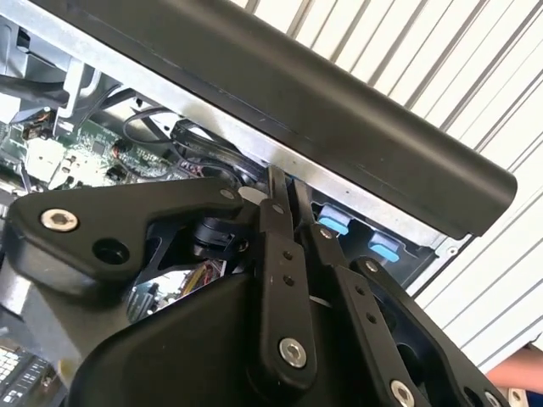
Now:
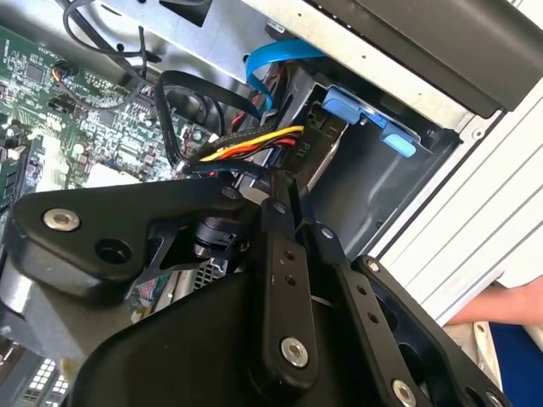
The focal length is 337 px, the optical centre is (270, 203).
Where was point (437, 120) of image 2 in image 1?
[413, 239]
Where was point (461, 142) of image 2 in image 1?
[437, 256]
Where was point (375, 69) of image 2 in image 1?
[357, 201]
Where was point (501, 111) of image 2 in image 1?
[471, 235]
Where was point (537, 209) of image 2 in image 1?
out of view
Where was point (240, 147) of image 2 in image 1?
hidden
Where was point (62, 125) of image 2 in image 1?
hidden
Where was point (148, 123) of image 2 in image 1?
hidden
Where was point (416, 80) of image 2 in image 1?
[392, 209]
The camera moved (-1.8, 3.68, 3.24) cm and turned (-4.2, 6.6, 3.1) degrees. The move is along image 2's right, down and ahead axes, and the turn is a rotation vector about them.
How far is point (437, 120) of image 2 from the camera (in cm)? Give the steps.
Match in image 1: (413, 239)
Lens distortion: small
Without the rotation = (413, 239) rotated by (4.2, -6.6, -3.1) degrees = (370, 207)
Disparity in y = 207 - 120 = 87 px
Pixels from centre = 207 - 203 = 4 px
Depth = (focal length * move down - pixels from centre * move ahead) / disparity = (337 * 3.68 - 4 * 3.24) / 87 = (1240.16 - 12.96) / 87 = 1227.2 / 87 = 14.1 cm
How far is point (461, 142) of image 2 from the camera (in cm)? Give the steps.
Match in image 1: (437, 256)
Lens distortion: small
Without the rotation = (437, 256) rotated by (4.2, -6.6, -3.1) degrees = (392, 221)
Disparity in y = 221 - 142 = 79 px
Pixels from centre = 221 - 203 = 18 px
Depth = (focal length * move down - pixels from centre * move ahead) / disparity = (337 * 3.68 - 18 * 3.24) / 79 = (1240.16 - 58.32) / 79 = 1181.84 / 79 = 15.0 cm
